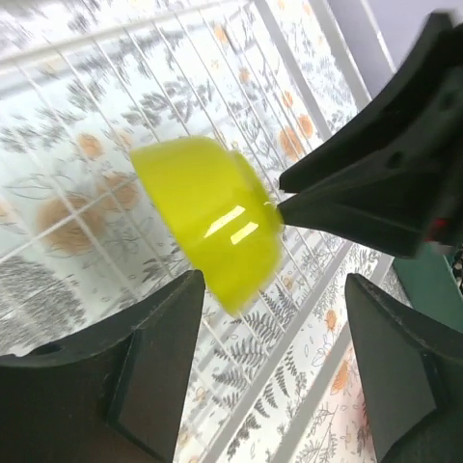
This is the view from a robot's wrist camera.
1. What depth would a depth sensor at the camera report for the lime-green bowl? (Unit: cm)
Approximately 17.8 cm
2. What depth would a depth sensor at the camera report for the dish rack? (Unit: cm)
Approximately 27.4 cm
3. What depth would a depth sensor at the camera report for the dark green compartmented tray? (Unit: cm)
Approximately 51.7 cm
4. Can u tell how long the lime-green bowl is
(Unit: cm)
Approximately 9.0 cm
